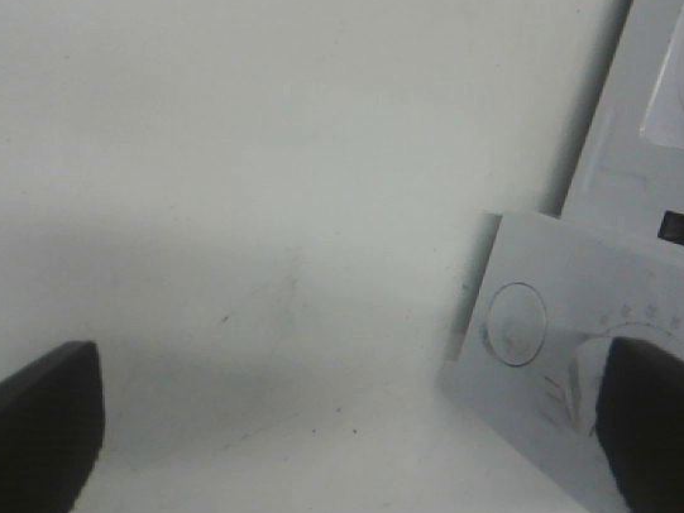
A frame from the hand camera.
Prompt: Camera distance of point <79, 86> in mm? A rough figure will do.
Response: I'd estimate 221mm.

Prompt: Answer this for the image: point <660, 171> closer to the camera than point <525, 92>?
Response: Yes

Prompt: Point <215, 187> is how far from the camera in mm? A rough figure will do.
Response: It's roughly 251mm from the lens.

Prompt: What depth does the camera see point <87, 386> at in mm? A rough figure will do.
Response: About 114mm.

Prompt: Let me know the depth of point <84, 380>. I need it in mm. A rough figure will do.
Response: Point <84, 380> sits about 113mm away.

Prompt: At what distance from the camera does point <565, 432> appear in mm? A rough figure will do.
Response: About 247mm from the camera.

